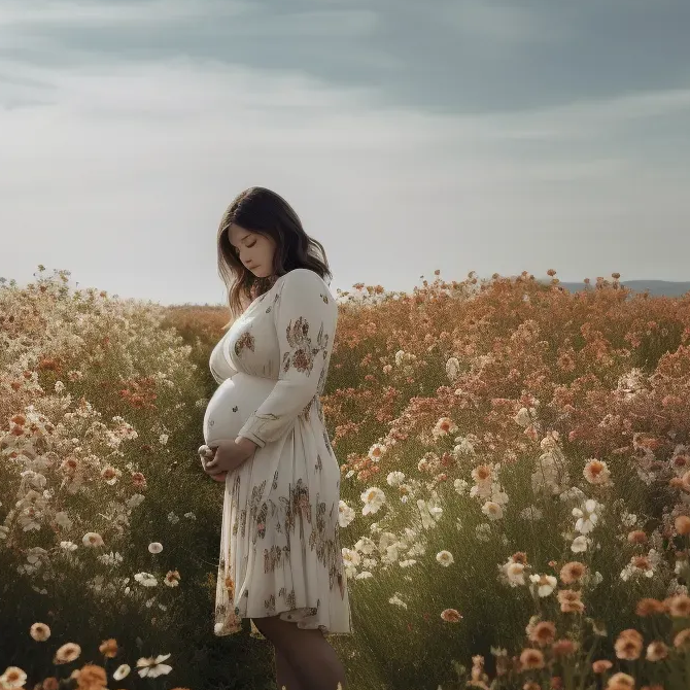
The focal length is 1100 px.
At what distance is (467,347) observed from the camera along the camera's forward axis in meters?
8.75

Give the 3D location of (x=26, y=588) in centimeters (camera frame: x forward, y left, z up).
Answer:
(479, 142, -109)

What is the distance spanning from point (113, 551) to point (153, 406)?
3.22 meters

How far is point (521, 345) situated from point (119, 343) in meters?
5.23

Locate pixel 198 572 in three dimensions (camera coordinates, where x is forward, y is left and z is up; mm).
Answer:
(7243, 981, -1519)

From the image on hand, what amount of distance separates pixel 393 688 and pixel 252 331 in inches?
68.0

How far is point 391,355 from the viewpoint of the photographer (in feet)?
37.3

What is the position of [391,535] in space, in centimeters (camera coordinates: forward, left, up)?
(579, -25, -101)

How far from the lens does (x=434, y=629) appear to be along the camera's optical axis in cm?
486

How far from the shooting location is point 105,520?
6.19m

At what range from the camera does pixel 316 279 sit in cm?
417

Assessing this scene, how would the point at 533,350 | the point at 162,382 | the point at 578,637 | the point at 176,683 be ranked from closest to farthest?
1. the point at 578,637
2. the point at 176,683
3. the point at 533,350
4. the point at 162,382

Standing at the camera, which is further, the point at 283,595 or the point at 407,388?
the point at 407,388

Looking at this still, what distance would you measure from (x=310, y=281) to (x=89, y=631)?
193cm

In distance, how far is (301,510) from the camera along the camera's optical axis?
413 cm

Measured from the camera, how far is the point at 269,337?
4179 millimetres

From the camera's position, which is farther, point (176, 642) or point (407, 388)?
point (407, 388)

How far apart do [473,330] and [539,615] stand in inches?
288

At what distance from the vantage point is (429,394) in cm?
1001

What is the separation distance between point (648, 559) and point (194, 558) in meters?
3.61

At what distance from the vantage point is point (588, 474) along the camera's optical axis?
15.1 ft

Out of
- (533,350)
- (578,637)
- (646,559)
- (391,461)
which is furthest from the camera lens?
(533,350)

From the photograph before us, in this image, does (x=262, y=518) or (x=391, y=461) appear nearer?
(x=262, y=518)
